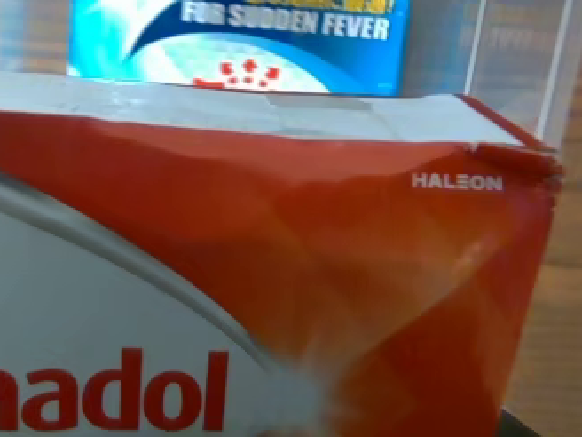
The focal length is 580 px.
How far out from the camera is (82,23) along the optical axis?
0.16 m

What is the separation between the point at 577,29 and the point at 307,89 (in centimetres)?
10.3

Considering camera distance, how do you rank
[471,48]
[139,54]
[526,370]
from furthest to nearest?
[526,370], [471,48], [139,54]

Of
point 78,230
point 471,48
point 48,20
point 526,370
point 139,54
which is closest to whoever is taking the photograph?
point 78,230

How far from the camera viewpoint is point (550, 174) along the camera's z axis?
6.2 cm

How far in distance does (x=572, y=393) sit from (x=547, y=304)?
4.2 centimetres

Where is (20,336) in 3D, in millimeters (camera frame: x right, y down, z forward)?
(-26, 12, 53)

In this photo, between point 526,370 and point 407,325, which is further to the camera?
point 526,370

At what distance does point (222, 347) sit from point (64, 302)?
1.6 centimetres

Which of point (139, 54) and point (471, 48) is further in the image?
point (471, 48)

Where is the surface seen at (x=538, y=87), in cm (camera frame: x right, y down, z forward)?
(8.7, -4.7, 22.1)

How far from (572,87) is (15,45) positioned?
0.663 feet

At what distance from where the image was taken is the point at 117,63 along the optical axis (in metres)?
0.17

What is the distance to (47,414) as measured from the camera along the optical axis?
5.6cm

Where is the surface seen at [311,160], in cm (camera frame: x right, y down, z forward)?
(0.2, -0.6, 5.6)

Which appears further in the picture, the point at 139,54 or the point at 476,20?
the point at 476,20

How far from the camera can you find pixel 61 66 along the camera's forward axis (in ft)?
0.65

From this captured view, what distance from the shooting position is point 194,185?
53 mm

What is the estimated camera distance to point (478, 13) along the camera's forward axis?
21.0 cm

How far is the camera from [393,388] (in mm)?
64

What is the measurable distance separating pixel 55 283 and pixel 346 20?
144 mm

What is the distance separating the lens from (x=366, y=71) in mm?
181

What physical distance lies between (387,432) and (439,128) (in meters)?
0.03
